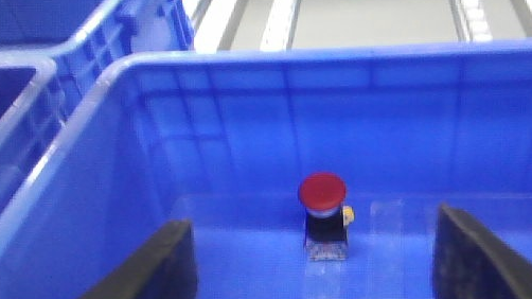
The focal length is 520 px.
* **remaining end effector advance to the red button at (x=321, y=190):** 26.9 cm.
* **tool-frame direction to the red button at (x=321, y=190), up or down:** Down.
